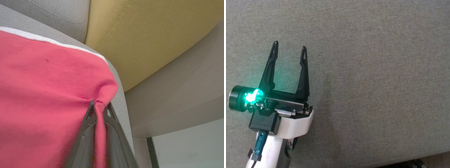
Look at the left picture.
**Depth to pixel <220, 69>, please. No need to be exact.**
Depth: 15 in.

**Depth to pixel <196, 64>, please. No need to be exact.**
Depth: 17 in.

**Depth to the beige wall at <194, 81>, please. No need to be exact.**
Depth: 17 in.

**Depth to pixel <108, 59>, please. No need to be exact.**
Depth: 17 in.

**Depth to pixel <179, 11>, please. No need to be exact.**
Depth: 13 in.

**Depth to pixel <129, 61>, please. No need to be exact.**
Depth: 17 in.

